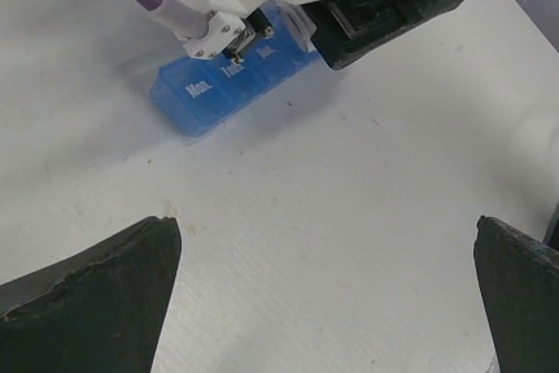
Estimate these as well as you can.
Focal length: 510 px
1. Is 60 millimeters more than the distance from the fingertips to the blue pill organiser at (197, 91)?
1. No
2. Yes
1. No
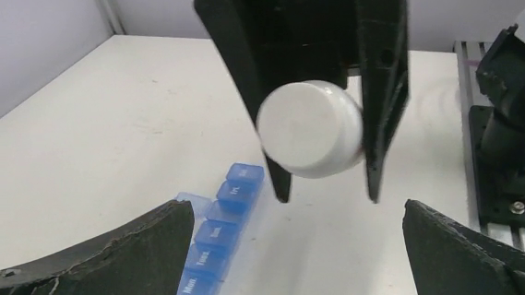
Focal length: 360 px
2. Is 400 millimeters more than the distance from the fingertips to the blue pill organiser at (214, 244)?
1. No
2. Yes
2. Yes
